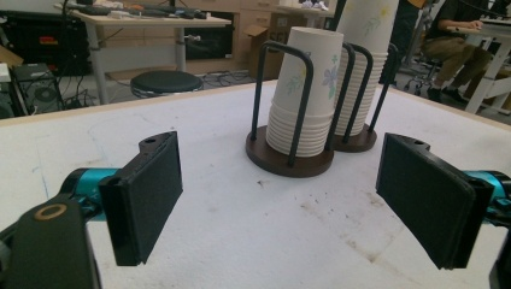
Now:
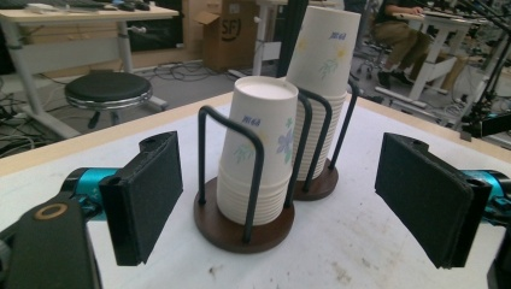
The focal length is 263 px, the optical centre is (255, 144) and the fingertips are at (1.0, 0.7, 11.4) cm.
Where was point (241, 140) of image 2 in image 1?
[294, 71]
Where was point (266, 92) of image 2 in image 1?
[317, 32]
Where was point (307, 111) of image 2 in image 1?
[351, 55]
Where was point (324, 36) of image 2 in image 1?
out of view
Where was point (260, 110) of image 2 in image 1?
[311, 43]
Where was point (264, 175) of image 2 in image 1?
[310, 104]
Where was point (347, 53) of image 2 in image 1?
[389, 13]
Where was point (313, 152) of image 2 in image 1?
[352, 107]
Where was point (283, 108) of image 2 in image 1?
[331, 45]
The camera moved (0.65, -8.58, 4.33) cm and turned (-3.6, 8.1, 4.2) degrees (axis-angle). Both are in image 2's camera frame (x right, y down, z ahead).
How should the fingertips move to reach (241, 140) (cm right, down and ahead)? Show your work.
Same point in image 1: (294, 71)
Lens distortion: small
With the camera's turn undone = (294, 71) rotated by (3.6, -8.1, -4.2) degrees = (251, 52)
Disparity in y = 52 − 140 = -88 px
Pixels from centre = 52 − 144 = -92 px
Depth = (focal length × move down − pixels from centre × move ahead) ÷ disparity = (263 × (-8.58) − (-92) × 4.33) ÷ (-88) = (-2256.54 − (-398.36)) ÷ (-88) = -1858.18 ÷ (-88) = 21.1 cm
Right of the camera = (x − centre x) × depth ÷ focal length = (241 − 255) × 21.1 ÷ 263 = -1.1 cm
Down from the camera = (y − centre y) × depth ÷ focal length = (140 − 144) × 21.1 ÷ 263 = -0.3 cm
From the fingertips = (right, down, depth) − fingertips = (-1.1, -0.3, 21.1) − (1.0, 0.7, 11.4) = (-2.1, -1.0, 9.7) cm
Between the fingers? no
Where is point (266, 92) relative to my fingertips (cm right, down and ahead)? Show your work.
Same point in image 1: (317, 32)
Lens distortion: small
With the camera's turn undone = (317, 32) rotated by (3.6, -8.1, -4.2) degrees = (271, 12)
Disparity in y = 12 − 92 = -80 px
Pixels from centre = 12 − 144 = -132 px
Depth = (focal length × move down − pixels from centre × move ahead) ÷ disparity = (263 × (-8.58) − (-132) × 4.33) ÷ (-80) = (-2256.54 − (-571.56)) ÷ (-80) = -1684.98 ÷ (-80) = 21.1 cm
Right of the camera = (x − centre x) × depth ÷ focal length = (266 − 255) × 21.1 ÷ 263 = 0.9 cm
Down from the camera = (y − centre y) × depth ÷ focal length = (92 − 144) × 21.1 ÷ 263 = -4.2 cm
From the fingertips = (right, down, depth) − fingertips = (0.9, -4.2, 21.1) − (1.0, 0.7, 11.4) = (-0.1, -4.9, 9.7) cm
Between the fingers? no
